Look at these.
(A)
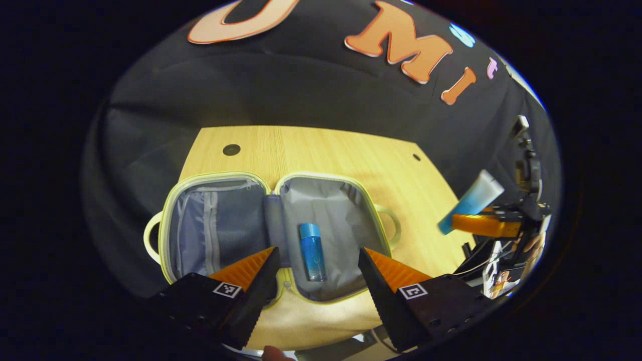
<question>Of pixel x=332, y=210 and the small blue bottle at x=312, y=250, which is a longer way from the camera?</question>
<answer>Pixel x=332, y=210</answer>
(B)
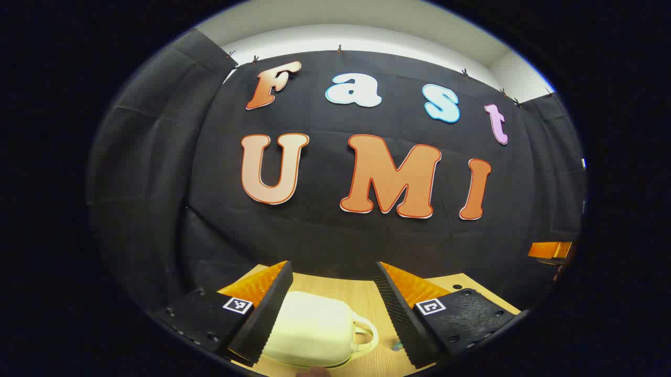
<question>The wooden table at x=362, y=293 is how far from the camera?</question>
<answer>629 millimetres</answer>
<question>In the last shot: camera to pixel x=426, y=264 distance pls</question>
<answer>647 millimetres</answer>
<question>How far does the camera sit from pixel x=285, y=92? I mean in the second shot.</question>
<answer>664 millimetres</answer>
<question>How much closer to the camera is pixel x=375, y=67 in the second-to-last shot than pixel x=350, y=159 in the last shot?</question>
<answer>293 millimetres</answer>
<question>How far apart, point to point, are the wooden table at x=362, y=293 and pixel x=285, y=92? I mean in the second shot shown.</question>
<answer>1141 millimetres</answer>
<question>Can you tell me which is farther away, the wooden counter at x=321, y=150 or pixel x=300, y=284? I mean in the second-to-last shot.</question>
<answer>The wooden counter at x=321, y=150</answer>
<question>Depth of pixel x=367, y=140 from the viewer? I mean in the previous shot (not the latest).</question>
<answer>637 millimetres</answer>
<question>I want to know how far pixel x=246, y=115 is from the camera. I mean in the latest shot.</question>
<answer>670 millimetres</answer>
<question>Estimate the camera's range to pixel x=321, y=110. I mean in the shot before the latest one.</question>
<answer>498 millimetres</answer>
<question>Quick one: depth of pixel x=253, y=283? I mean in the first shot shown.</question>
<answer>78 millimetres</answer>
